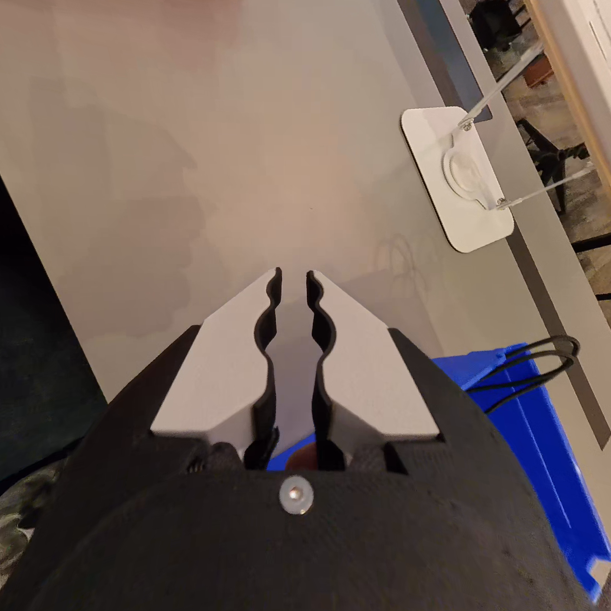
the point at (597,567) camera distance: 0.426 metres
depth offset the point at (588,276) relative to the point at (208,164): 1.743 metres
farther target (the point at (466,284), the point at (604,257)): the point at (604,257)
